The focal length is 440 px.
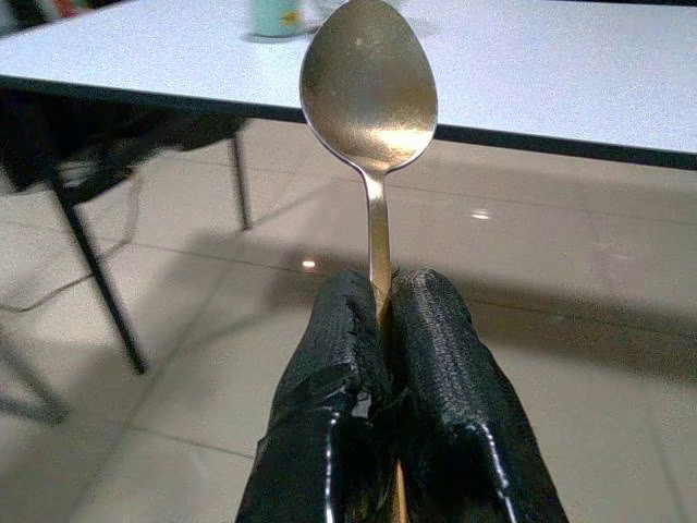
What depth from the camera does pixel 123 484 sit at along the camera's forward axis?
2.645 ft

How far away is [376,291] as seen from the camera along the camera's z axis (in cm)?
9.4

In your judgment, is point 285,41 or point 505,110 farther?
point 285,41

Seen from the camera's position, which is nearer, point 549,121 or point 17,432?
point 549,121

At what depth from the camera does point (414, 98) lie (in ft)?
0.419

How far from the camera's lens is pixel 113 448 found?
84.0 centimetres

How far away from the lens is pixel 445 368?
0.063 m

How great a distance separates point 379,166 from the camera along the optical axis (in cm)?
12.2

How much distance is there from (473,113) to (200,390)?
2.567 ft

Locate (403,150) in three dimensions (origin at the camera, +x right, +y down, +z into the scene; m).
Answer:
(0.015, -0.030, 0.124)

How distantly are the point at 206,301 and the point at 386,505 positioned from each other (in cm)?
109.8

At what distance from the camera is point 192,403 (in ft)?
2.939

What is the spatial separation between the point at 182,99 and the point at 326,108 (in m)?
0.362

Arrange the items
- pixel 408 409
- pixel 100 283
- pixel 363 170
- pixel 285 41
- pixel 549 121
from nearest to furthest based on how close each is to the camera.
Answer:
pixel 408 409, pixel 363 170, pixel 549 121, pixel 285 41, pixel 100 283

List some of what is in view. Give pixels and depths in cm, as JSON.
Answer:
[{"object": "metal spoon", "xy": [368, 94], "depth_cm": 12.4}]

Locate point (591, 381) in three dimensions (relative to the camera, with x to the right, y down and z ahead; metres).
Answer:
(0.507, 0.263, 0.931)

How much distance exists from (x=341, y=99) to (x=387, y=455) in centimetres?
9.3

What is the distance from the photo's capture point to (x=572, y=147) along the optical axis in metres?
0.355
